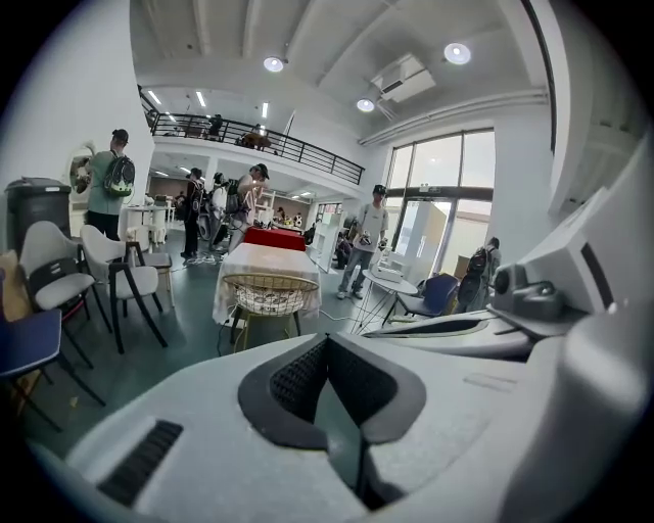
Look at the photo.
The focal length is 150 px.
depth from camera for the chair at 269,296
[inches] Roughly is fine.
around 37 in
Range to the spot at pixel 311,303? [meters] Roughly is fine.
around 1.06 m
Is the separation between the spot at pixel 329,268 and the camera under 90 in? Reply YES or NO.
NO
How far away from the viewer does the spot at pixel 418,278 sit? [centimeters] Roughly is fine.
around 316 cm
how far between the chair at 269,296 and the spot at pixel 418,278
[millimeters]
around 3292 mm
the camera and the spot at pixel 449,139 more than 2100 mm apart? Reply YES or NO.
YES
